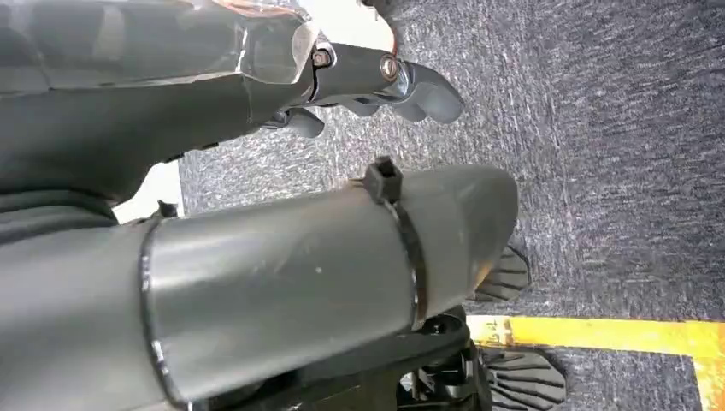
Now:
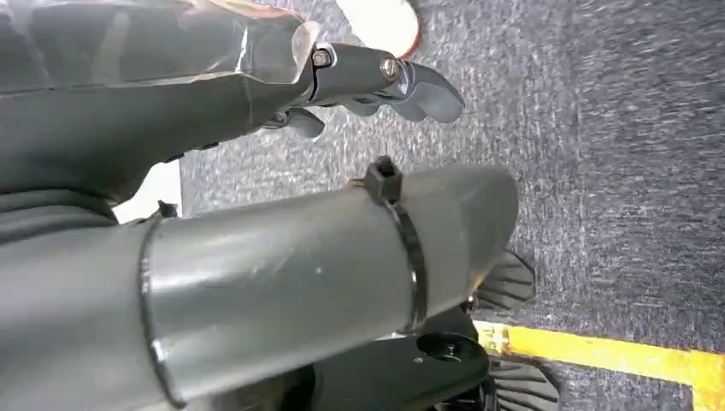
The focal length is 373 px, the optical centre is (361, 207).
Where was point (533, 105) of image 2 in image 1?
[508, 101]
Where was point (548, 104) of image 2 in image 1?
[522, 98]
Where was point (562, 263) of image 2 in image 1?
[553, 249]
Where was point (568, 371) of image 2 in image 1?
[571, 355]
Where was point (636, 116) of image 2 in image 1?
[605, 100]
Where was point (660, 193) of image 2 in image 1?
[637, 171]
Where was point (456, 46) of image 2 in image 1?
[431, 53]
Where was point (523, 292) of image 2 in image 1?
[519, 281]
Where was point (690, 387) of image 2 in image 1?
[690, 358]
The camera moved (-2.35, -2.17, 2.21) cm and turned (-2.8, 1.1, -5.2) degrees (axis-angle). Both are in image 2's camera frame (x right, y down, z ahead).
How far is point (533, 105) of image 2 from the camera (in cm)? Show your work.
Match in image 1: (508, 101)
Lens distortion: small
With the camera's turn undone = (508, 101) rotated by (2.8, -1.1, 5.2) degrees = (512, 96)
Disparity in x = 512 - 533 = -21 px
Pixels from centre = 512 - 361 = 151 px
Depth = (focal length × move right - pixels from centre × move ahead) / disparity = (373 × (-2.35) - 151 × 2.21) / (-21) = (-876.55 - 333.71) / (-21) = -1210.26 / (-21) = 57.6 cm
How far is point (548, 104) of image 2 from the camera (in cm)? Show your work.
Match in image 1: (522, 98)
Lens distortion: small
With the camera's turn undone = (522, 98) rotated by (2.8, -1.1, 5.2) degrees = (526, 94)
Disparity in x = 526 - 548 = -22 px
Pixels from centre = 526 - 361 = 165 px
Depth = (focal length × move right - pixels from centre × move ahead) / disparity = (373 × (-2.35) - 165 × 2.21) / (-22) = (-876.55 - 364.65) / (-22) = -1241.2 / (-22) = 56.4 cm
